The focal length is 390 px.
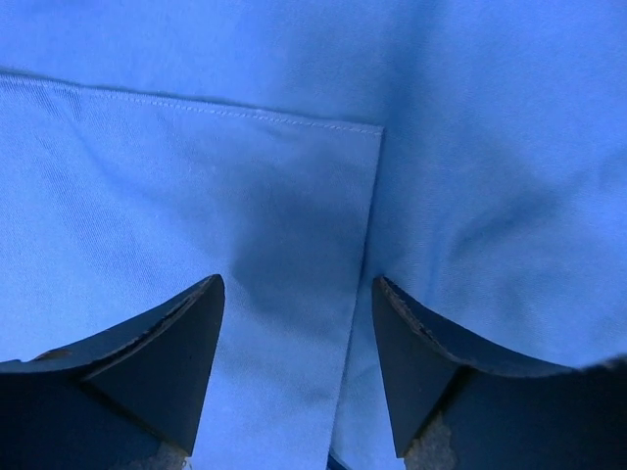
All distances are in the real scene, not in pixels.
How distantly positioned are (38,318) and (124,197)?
0.303 ft

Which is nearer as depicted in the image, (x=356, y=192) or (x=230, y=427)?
(x=356, y=192)

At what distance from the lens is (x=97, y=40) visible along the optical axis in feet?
0.455

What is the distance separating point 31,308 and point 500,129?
0.227m

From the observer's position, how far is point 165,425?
9.1 centimetres

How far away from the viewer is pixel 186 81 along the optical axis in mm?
139

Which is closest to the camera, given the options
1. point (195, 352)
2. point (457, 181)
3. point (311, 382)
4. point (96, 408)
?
point (96, 408)

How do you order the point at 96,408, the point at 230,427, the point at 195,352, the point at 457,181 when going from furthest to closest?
the point at 230,427 → the point at 457,181 → the point at 195,352 → the point at 96,408

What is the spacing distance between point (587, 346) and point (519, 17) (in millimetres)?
126

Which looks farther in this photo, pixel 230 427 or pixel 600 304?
pixel 230 427

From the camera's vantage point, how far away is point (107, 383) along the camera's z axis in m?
0.065

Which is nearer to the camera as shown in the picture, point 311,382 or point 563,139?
point 563,139

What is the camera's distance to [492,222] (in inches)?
5.52

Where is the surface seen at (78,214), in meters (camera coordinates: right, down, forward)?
(-0.101, -0.011, 0.166)

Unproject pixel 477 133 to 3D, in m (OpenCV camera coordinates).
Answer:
(0.056, -0.036, 0.130)

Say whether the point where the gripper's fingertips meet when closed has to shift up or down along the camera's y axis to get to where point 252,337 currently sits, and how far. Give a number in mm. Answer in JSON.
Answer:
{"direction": "down", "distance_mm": 28}

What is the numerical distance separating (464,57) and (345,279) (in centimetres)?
9.0

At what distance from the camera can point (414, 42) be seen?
12.3 cm

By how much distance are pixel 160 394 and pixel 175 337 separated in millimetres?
14

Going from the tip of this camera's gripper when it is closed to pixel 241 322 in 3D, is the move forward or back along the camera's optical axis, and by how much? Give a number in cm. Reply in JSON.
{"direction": "forward", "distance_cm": 2.7}

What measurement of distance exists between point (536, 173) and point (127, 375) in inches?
5.35

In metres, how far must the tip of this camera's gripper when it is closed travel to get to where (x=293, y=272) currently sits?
0.013

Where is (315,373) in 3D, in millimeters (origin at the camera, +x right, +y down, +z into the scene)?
(2, 63, 181)

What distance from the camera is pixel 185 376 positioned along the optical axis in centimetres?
10.4

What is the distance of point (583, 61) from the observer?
0.385ft

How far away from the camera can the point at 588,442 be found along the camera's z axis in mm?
38

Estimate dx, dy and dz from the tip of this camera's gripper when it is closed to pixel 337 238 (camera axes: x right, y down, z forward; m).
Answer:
(0.015, -0.018, 0.003)
